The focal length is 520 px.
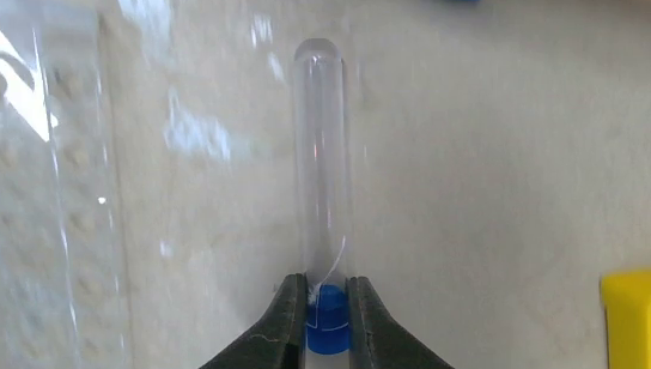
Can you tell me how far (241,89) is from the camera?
5.61 inches

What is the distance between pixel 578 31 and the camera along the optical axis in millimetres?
142

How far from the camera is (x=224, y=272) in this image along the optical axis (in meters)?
0.15

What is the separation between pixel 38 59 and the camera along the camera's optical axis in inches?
5.53

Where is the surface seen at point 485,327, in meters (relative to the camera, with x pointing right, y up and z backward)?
(0.049, -0.044, -0.154)

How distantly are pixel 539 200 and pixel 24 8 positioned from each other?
14.8cm

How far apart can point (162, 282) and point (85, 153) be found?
0.04 meters

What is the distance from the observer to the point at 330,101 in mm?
143

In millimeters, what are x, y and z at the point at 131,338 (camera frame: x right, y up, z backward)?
(-58, -46, -153)

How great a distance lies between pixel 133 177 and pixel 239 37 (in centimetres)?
4.8

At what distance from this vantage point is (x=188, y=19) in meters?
0.14

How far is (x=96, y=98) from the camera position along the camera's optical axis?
14.2 cm

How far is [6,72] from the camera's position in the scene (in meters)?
0.14

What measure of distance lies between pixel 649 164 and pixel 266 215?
11.0 centimetres
